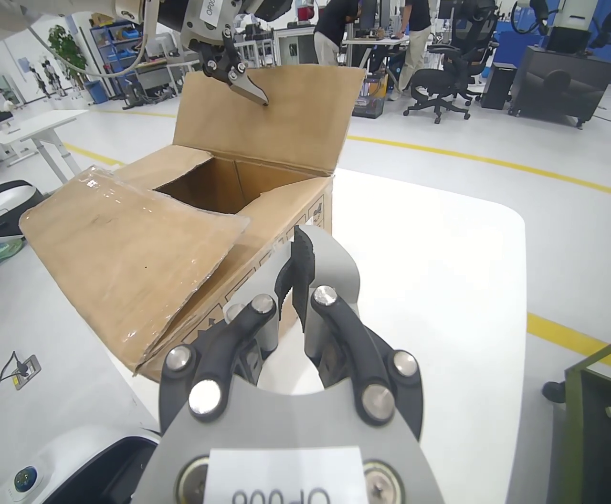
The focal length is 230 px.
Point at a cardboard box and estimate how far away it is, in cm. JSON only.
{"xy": [149, 267], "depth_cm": 17.4}
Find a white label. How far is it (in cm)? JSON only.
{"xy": [208, 18], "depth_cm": 21.9}
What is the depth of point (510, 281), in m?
0.313
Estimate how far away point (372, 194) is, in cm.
49.9
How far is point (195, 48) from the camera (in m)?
0.235
